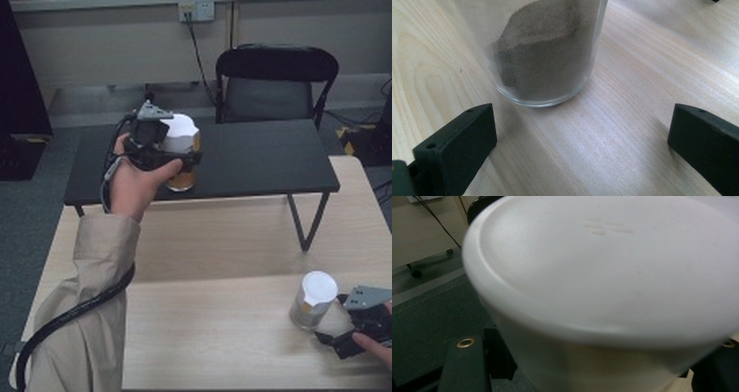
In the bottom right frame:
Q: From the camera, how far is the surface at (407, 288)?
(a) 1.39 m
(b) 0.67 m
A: (a) 1.39 m
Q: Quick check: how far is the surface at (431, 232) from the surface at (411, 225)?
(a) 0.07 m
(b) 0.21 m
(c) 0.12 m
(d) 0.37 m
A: (c) 0.12 m
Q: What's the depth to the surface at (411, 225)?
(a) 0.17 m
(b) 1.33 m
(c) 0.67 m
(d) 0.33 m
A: (b) 1.33 m
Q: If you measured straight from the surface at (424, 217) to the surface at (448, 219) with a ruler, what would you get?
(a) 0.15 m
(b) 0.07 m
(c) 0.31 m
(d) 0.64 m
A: (a) 0.15 m
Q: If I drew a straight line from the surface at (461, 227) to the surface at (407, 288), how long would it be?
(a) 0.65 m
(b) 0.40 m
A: (a) 0.65 m
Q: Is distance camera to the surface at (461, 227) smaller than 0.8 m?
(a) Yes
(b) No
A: (b) No
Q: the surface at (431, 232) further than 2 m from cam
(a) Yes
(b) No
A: (b) No
